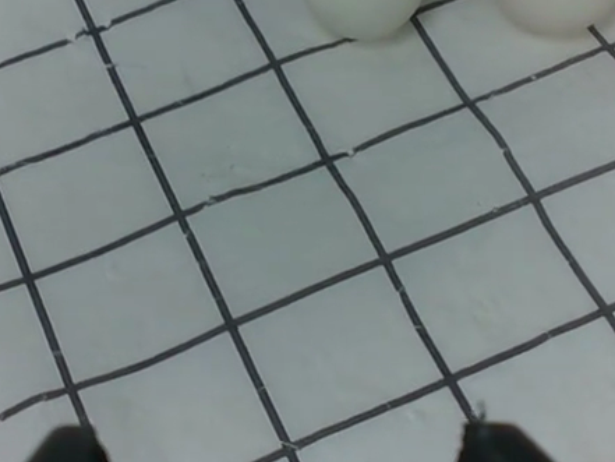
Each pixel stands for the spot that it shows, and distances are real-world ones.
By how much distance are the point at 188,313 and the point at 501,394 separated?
0.090m

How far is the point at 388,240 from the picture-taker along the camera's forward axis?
370 millimetres

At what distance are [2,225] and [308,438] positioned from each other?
0.115 m

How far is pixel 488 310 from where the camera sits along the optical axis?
0.358m

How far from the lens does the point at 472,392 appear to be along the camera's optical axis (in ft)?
1.134

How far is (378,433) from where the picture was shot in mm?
341

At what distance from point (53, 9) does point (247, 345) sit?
14.3 cm

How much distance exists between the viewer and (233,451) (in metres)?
0.339

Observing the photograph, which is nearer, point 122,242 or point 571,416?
point 571,416

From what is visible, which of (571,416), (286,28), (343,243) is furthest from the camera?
(286,28)

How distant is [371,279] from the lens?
1.194 feet

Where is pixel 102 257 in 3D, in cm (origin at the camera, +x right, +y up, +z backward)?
(-6.1, -0.8, -37.0)

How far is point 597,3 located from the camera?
38.8 centimetres

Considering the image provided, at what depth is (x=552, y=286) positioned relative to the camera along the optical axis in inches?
14.23

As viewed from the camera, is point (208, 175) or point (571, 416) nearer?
point (571, 416)

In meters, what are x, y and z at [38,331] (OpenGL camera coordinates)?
(-0.077, -0.029, -0.359)

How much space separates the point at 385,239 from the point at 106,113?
0.325 feet

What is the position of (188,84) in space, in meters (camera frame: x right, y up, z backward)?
(-0.038, 0.047, -0.401)

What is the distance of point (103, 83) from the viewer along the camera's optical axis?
0.402 meters

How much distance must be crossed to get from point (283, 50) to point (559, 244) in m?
0.109

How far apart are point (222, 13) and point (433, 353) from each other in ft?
0.455

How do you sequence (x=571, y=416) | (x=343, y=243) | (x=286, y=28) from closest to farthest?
(x=571, y=416)
(x=343, y=243)
(x=286, y=28)
